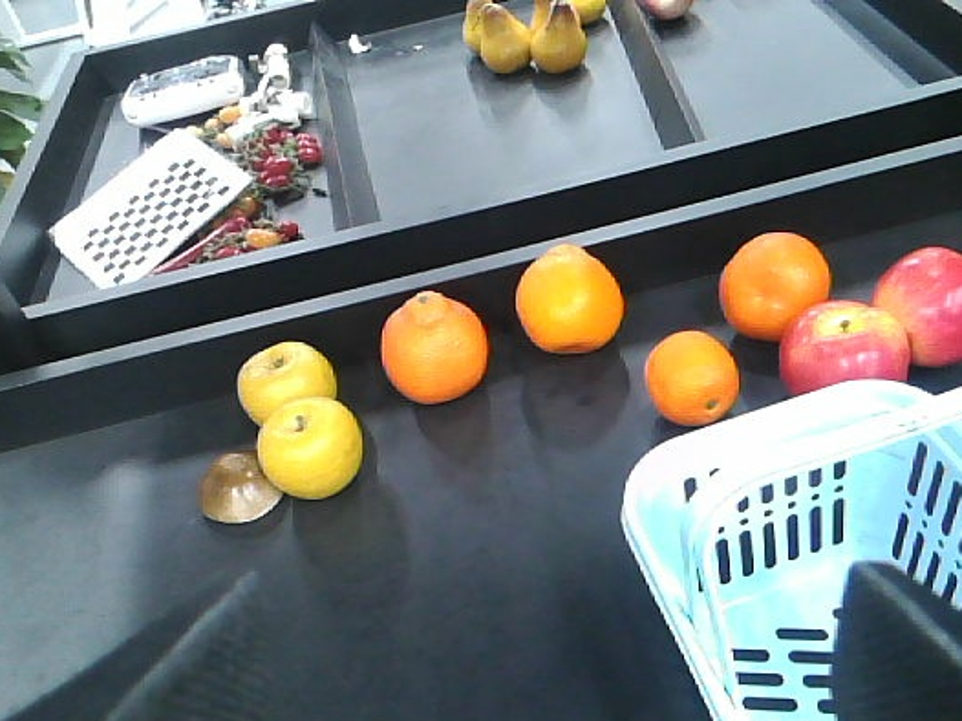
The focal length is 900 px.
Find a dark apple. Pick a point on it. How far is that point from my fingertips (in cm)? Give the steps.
Where the fingertips would meet: at (557, 627), depth ≈ 12.0 cm
Dark apple: at (842, 339), depth ≈ 66.1 cm
Forward = object depth - fingertip depth = 66.1 - 12.0 = 54.1 cm
Right of the fingertips ≈ 20.9 cm
Down from the fingertips ≈ -7.5 cm
Distance = sqrt(forward^2 + right^2 + down^2) = sqrt(54.1^2 + 20.9^2 + (-7.5)^2) = 58.5 cm
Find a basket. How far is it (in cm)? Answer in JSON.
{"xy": [778, 531], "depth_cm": 58.5}
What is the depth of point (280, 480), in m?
0.703
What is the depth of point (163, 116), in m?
1.237
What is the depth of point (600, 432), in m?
0.743
